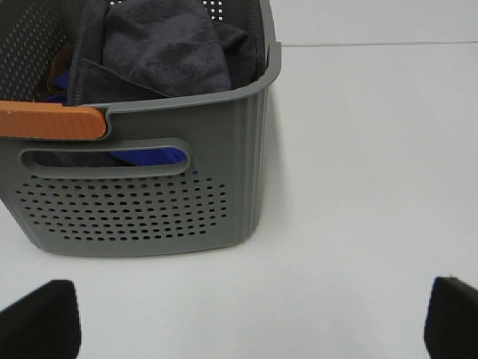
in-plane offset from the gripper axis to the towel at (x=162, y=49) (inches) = left by 4 and up by 2
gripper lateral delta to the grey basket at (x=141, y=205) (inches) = left by 4
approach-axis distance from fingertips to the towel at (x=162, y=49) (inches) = 16
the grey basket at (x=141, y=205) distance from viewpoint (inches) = 14
